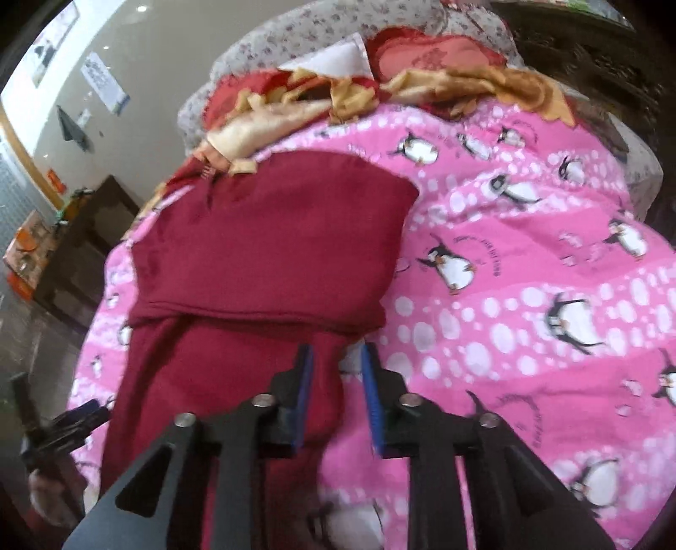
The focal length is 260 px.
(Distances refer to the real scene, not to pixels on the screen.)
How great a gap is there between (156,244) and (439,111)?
1.654 feet

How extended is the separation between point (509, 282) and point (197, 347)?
0.287 m

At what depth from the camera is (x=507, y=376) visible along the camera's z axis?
0.456 feet

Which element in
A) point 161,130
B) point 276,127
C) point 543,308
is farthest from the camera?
point 161,130

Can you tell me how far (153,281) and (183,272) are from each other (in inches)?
3.50

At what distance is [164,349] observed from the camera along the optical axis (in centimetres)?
24.2

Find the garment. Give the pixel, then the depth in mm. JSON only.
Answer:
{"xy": [262, 262], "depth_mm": 207}

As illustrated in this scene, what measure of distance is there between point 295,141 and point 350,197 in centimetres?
17.6

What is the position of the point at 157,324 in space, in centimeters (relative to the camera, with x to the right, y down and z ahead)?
(-21.8, 4.9, 25.5)

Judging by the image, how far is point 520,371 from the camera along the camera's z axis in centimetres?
13.6

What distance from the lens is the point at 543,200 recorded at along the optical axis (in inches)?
6.87

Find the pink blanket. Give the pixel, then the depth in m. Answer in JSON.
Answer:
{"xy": [527, 296], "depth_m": 0.155}

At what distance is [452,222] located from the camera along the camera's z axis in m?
0.221

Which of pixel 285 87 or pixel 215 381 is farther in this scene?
pixel 285 87

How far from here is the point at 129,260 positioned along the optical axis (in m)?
0.405

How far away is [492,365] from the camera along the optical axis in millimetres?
149

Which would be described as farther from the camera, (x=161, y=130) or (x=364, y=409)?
(x=161, y=130)

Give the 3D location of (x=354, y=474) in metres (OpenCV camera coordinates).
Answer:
(0.010, 0.121, 0.133)

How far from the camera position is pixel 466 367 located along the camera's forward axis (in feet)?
0.526
